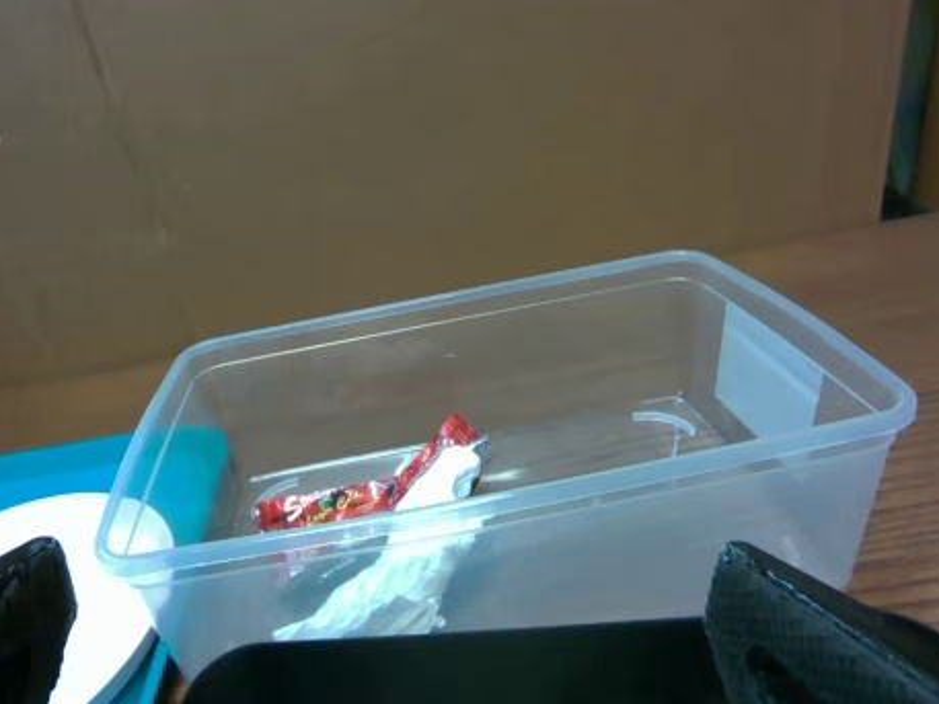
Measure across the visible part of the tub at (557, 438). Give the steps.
Real span ≈ 30.2 cm
Edges: (95, 540), (912, 391)
Apparent span = √((912 - 95)² + (540 - 391)²) = 830 px
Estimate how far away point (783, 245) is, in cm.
60.7
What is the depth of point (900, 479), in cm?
33.0
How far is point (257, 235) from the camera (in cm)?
59.2
